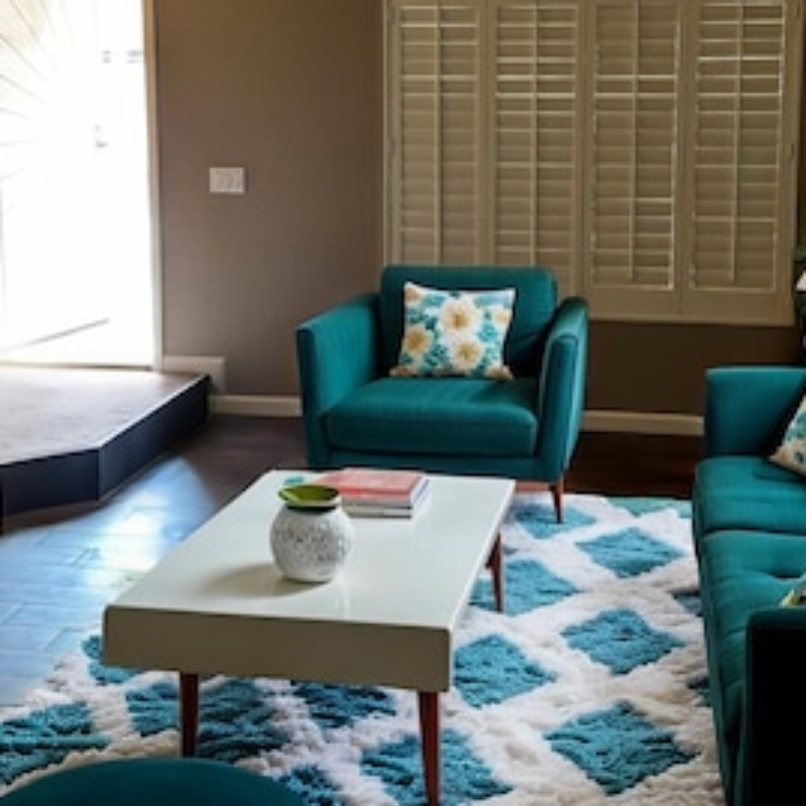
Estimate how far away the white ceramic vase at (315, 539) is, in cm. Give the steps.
Opposite edges: (310, 481), (310, 585)
Physical size ≈ 23.2 cm
Size in pixels = 585 - 481 = 104 px
Focal length ≈ 1310 px
Depth = focal length · physical size / size in pixels = 1310 · 23.2 / 104 = 292.2 cm
